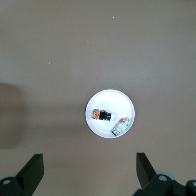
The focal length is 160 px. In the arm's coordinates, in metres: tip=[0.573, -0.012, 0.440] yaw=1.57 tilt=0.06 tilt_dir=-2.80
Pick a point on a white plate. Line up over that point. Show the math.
White plate: at (109, 100)
Spot straight below the gripper: (98, 107)
Error right in the image ≈ 0.042 m
Error up in the image ≈ 0.027 m
Image right, in the arm's axes = (cos(yaw), sin(yaw)) = (cos(1.57), sin(1.57)) = (0.001, 1.000)
Image up, in the arm's axes = (-sin(yaw), cos(yaw)) = (-1.000, 0.001)
Move = error right * image right + error up * image up = 0.042 * (0.001, 1.000) + 0.027 * (-1.000, 0.001) = (-0.027, 0.042) m
Target = tip + move = (0.573, -0.012) + (-0.027, 0.042) = (0.546, 0.030) m
Distance to move = sqrt((-0.027)^2 + 0.042^2) = 0.050 m
Lined up before the move (within 0.02 m)? 0.050 >= 0.02, so no
